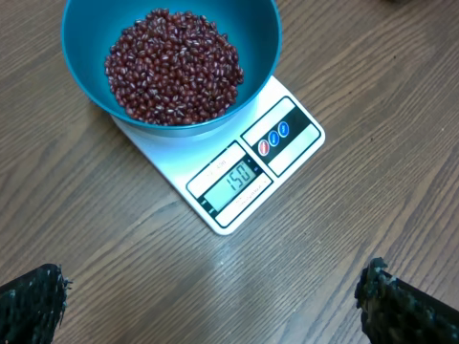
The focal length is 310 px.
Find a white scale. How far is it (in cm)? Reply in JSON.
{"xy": [227, 166], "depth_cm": 29.7}
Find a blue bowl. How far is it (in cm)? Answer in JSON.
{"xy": [97, 18], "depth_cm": 26.5}
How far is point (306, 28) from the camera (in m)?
0.365
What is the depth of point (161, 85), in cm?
27.2
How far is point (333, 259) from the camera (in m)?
0.302
